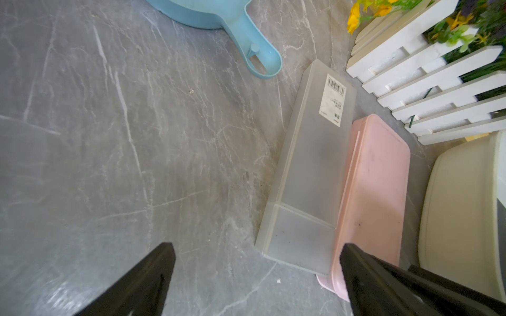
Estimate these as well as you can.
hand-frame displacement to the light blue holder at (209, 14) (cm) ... left by 4, up by 12, forward by 15
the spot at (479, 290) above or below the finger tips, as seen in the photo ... below
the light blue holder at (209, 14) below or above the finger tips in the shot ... above
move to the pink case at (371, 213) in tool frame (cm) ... right by 13, down by 6, forward by 8
